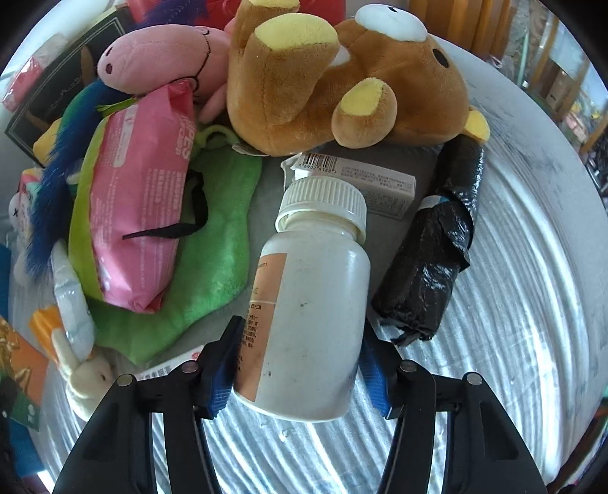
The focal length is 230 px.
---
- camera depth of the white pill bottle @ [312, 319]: 80 mm
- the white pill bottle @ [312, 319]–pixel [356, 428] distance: 84 mm
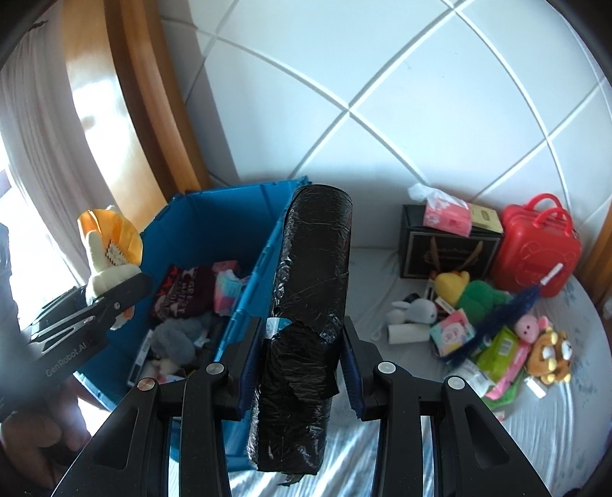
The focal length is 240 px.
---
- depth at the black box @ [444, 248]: 526 mm
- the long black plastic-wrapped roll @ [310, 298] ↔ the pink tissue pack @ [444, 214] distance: 492 mm
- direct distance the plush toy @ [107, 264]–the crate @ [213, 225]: 570 mm
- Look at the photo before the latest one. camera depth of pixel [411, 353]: 115 mm
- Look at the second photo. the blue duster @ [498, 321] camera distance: 383 mm
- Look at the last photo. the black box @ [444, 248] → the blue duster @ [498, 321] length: 231 mm
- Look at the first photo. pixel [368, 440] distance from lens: 102 mm
